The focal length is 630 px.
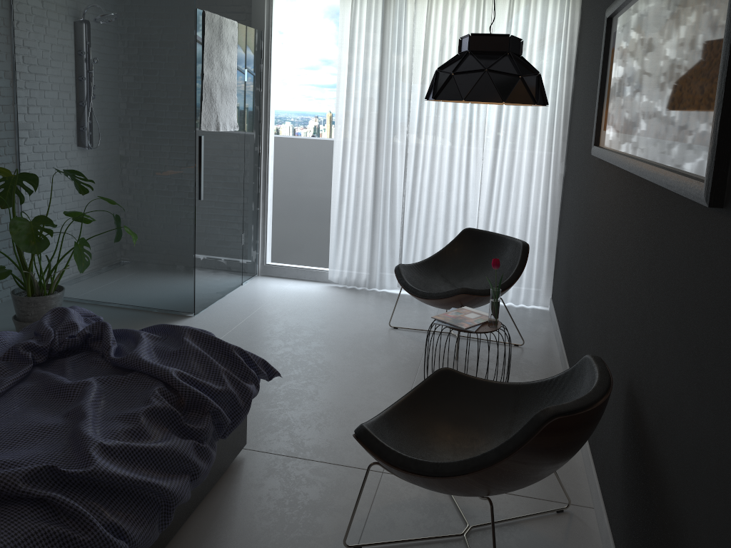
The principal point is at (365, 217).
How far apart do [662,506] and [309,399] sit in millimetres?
1983

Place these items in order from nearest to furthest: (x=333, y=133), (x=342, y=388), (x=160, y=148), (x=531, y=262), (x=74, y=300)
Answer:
(x=342, y=388) → (x=160, y=148) → (x=74, y=300) → (x=531, y=262) → (x=333, y=133)

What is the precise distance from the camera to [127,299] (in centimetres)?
456

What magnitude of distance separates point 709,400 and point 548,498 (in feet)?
4.56

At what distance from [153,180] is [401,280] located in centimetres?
184

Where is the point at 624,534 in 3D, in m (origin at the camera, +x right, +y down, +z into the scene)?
(0.83, 1.01, 2.01)

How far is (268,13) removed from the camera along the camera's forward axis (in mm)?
5235

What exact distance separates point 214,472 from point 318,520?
1.47 ft

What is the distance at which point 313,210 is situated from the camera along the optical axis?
18.0 ft

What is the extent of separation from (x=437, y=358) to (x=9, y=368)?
2.43 meters

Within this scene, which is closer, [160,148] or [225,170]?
[160,148]

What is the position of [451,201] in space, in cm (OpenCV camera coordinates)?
(69, -13, 509)

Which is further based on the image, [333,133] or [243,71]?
[333,133]

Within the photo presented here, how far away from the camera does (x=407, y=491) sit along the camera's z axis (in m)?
2.54

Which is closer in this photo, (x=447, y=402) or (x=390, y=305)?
(x=447, y=402)

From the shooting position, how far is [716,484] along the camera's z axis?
4.23 feet

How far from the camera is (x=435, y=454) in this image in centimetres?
229

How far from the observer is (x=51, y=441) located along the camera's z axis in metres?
1.80

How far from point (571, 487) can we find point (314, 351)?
1.79 m

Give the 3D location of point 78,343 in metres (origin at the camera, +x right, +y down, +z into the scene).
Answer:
(-1.08, 0.47, 2.37)

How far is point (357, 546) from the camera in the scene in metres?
2.19

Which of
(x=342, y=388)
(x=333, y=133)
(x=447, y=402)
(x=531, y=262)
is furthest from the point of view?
(x=333, y=133)

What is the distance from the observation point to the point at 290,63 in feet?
17.5
